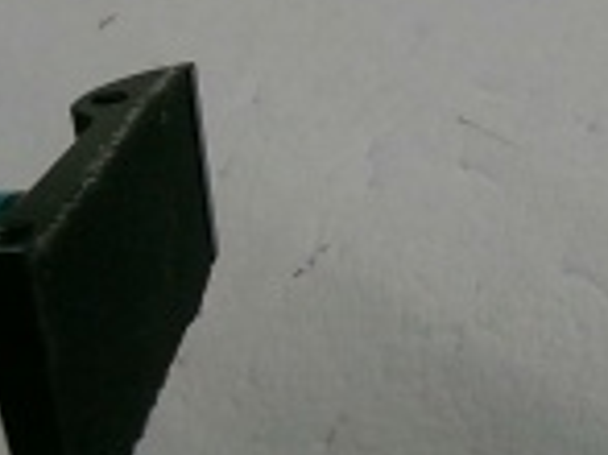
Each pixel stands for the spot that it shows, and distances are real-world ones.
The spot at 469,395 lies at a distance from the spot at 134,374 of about 7.0 cm.
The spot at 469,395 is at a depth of 14.5 cm.
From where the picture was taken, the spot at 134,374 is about 9.2 cm away.
